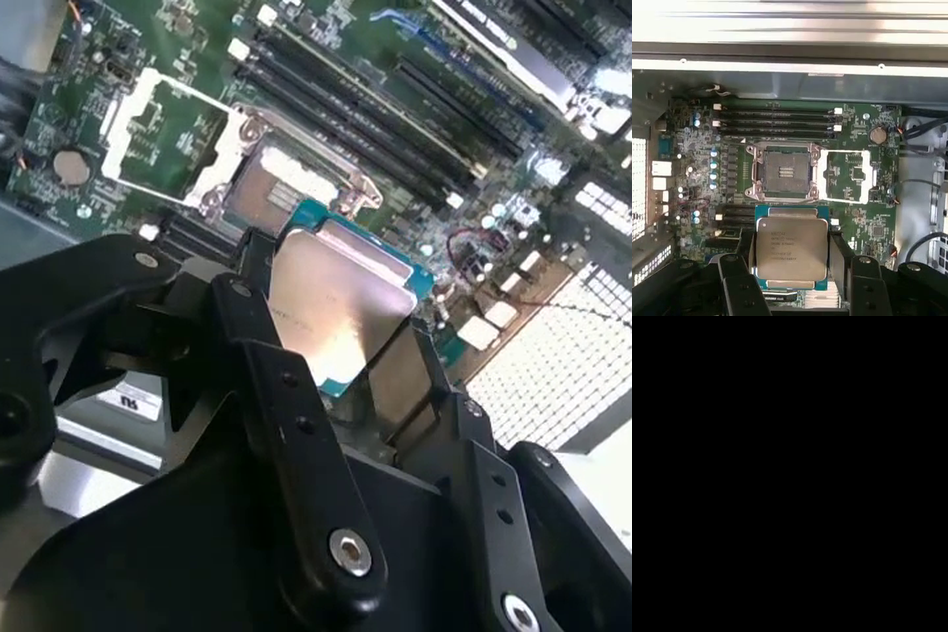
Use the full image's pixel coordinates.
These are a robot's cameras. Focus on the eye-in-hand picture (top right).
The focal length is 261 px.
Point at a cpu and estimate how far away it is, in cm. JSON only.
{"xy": [790, 248], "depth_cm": 15.5}
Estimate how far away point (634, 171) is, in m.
0.277
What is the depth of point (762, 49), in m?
0.180
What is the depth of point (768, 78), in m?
0.249
